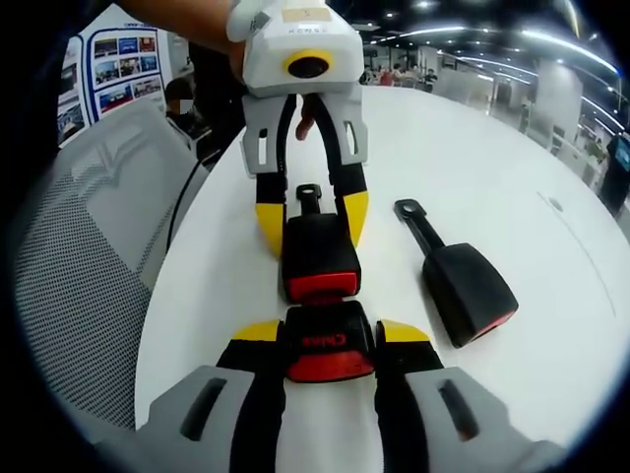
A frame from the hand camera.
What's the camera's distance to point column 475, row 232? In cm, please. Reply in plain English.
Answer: Roughly 18 cm from the viewpoint.
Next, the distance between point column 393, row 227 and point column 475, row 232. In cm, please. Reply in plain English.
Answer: My estimate is 10 cm.
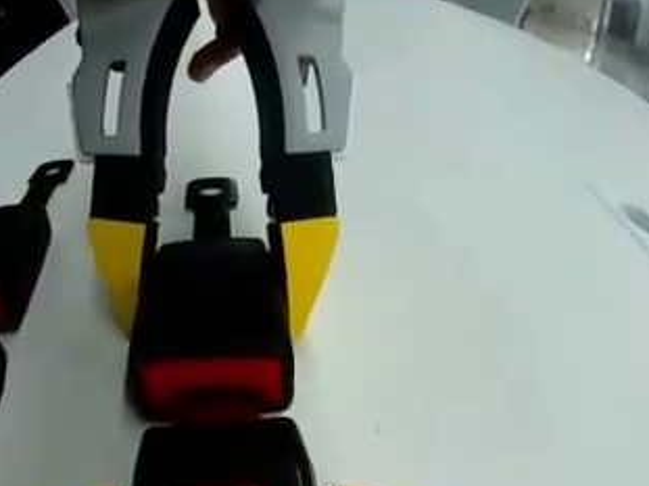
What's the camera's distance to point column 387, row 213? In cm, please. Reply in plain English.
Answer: Roughly 25 cm from the viewpoint.
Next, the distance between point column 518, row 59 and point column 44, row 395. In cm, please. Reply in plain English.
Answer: My estimate is 85 cm.
